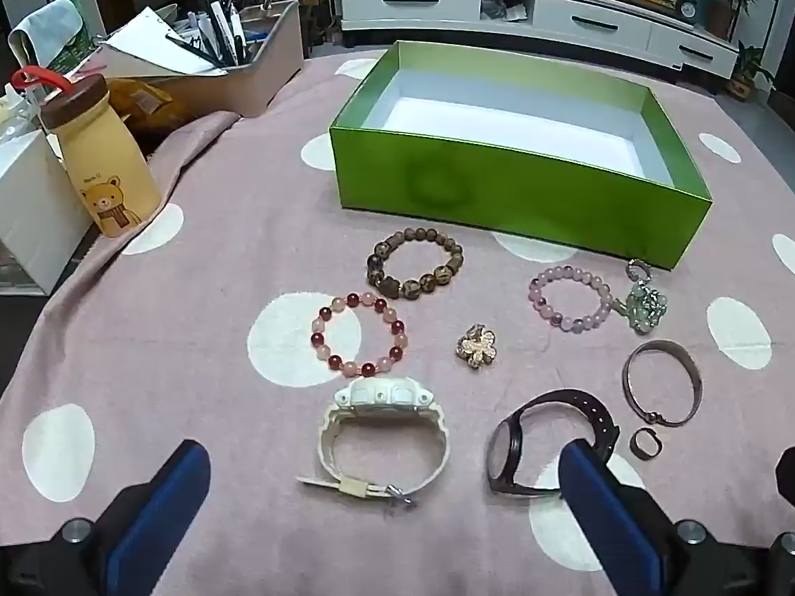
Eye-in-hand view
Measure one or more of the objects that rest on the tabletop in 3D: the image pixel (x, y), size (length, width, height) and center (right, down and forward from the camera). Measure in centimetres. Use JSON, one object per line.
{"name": "black smart band", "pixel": [504, 451], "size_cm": [7.7, 4.8, 3.2], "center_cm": [7.9, 7.2, 19.6]}

